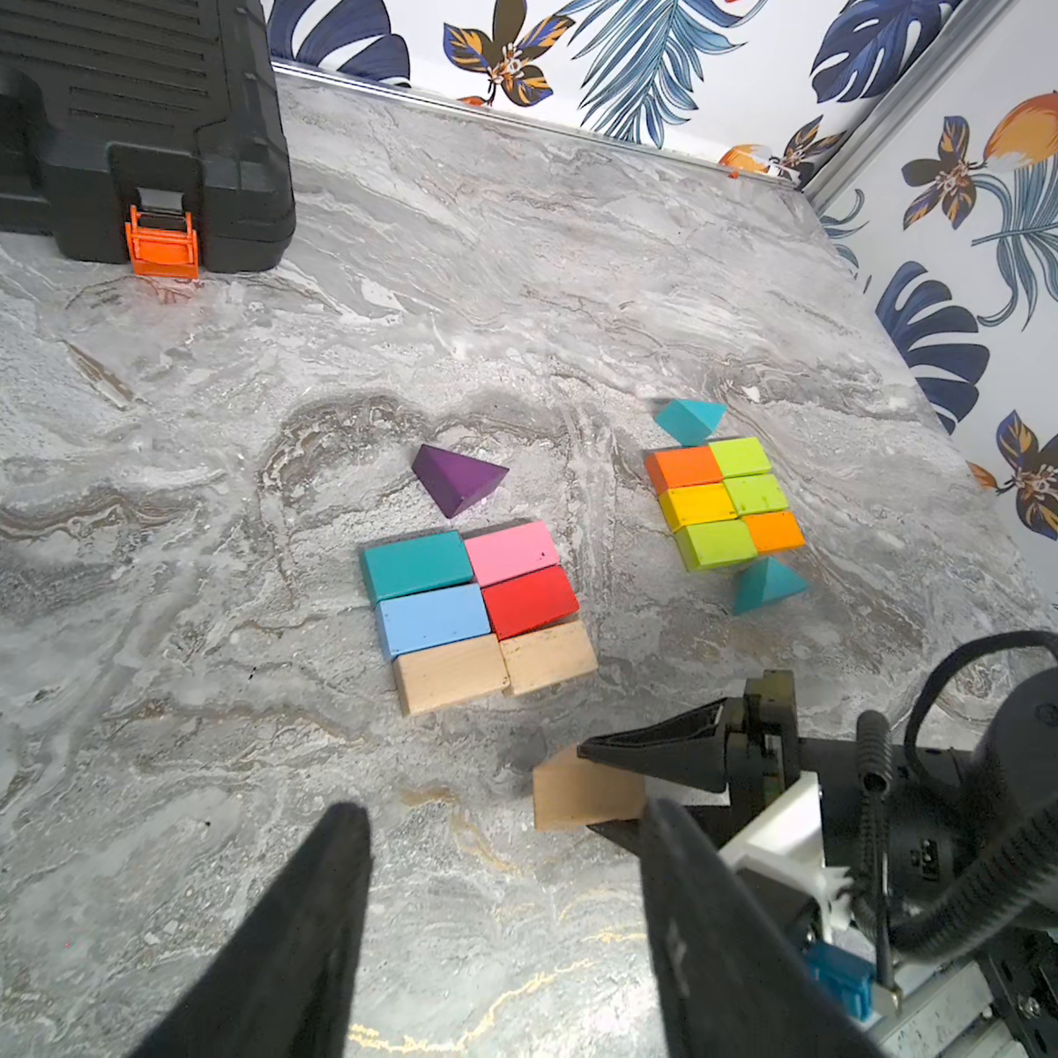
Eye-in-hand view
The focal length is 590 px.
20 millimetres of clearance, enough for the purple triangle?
no

